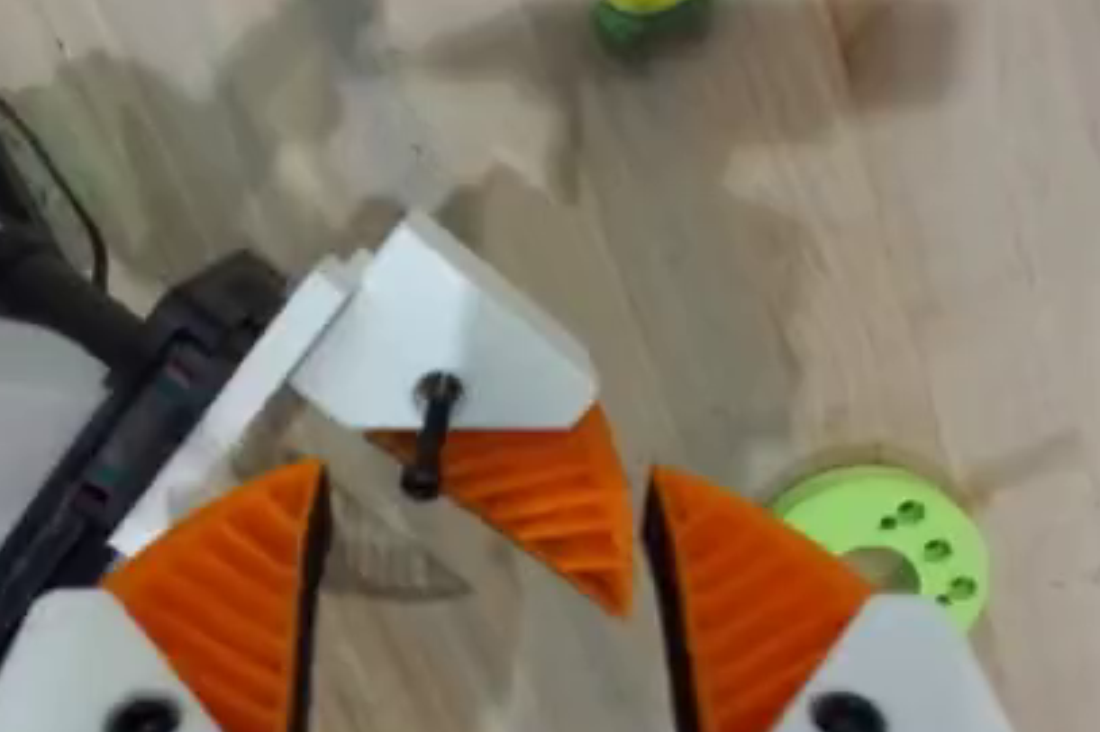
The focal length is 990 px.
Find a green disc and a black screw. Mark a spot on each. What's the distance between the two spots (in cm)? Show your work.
Green disc: pixel (866, 506), depth ≈ 36.6 cm
Black screw: pixel (439, 393), depth ≈ 20.1 cm
Offset in the image plane ≈ 15.6 cm
Depth offset = 36.6 - 20.1 = 16.5 cm
Distance = √(offset in the image plane² + depth offset²) = √(15.6² + 16.5²) = 22.7 cm
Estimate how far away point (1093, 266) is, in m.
0.345
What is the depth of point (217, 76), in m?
0.354
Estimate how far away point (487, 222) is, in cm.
36.2
